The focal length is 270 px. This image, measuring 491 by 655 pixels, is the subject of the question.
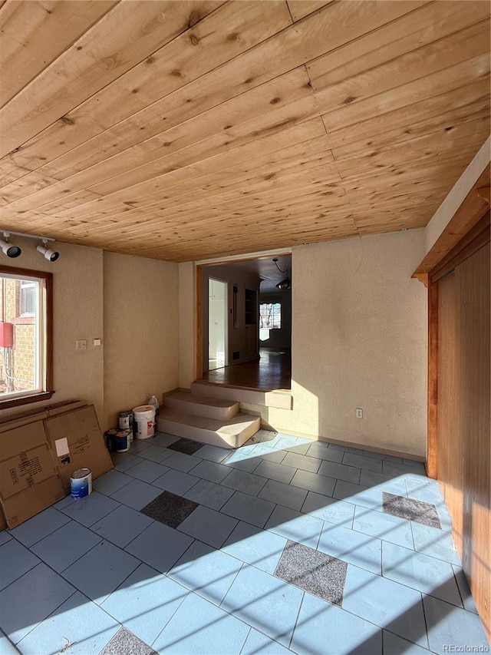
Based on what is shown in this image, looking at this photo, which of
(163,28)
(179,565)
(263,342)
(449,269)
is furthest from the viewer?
(263,342)

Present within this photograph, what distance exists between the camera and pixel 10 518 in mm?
2047

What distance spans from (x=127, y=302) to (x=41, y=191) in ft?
6.85

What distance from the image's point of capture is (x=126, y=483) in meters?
2.56

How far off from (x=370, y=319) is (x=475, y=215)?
71.8 inches

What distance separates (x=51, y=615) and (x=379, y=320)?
11.3 feet

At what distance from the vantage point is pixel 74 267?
9.87ft

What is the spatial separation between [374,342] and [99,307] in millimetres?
3303

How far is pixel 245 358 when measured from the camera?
22.4 ft

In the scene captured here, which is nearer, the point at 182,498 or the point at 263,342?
the point at 182,498

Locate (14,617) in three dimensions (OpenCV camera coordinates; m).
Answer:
(-1.23, 1.55, 1.42)

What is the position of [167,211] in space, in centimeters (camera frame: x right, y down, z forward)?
(-62, -93, 213)

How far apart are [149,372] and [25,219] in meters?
2.42

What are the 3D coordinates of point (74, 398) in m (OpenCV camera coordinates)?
(-1.95, 0.81, 3.02)

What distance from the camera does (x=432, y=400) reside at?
8.42 feet

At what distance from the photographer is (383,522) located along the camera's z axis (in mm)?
2041

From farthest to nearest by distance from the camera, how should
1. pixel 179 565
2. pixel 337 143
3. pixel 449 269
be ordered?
pixel 449 269, pixel 179 565, pixel 337 143

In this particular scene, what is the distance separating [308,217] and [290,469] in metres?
2.47

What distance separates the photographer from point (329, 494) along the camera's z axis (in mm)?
2373

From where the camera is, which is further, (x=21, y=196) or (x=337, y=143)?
(x=21, y=196)

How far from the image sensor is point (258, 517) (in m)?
2.10

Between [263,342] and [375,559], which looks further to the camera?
[263,342]

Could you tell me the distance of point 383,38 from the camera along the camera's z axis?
79 centimetres
